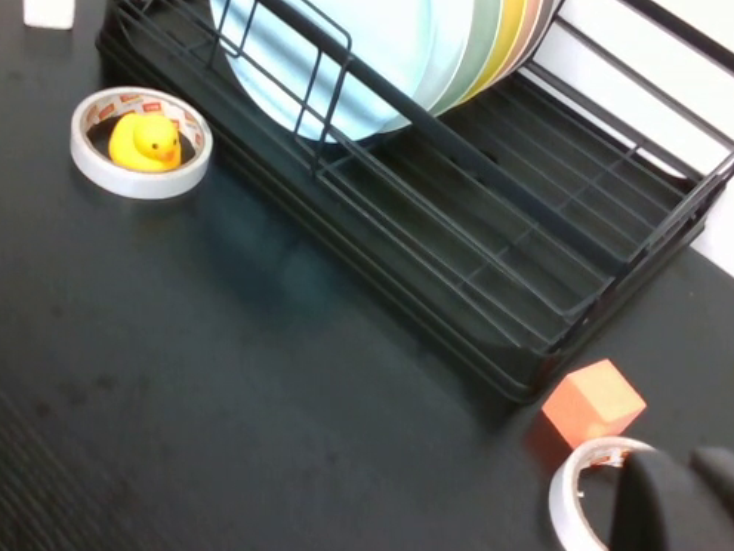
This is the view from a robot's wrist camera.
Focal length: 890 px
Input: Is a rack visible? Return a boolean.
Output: True
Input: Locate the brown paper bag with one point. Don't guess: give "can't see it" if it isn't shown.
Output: can't see it
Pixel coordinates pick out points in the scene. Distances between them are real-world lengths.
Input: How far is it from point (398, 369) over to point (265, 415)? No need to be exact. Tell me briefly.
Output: Somewhere around 9 cm.
